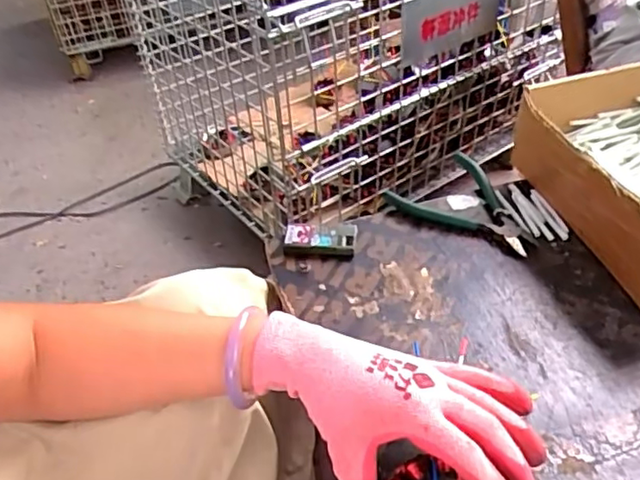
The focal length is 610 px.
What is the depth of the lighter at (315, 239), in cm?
57.5
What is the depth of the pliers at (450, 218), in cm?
59.3
